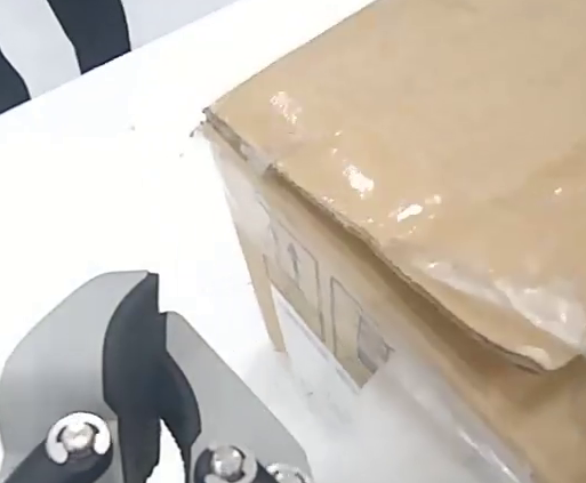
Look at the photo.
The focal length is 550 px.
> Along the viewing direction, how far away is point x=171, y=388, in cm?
Around 11.0 centimetres.
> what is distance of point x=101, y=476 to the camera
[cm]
About 7.8 centimetres from the camera.
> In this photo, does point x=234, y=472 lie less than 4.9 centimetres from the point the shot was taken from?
No.
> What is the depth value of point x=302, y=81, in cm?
I'd estimate 16.0 centimetres.
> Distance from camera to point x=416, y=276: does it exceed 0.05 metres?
Yes.
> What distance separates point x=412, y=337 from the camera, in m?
Approximately 0.119 metres.
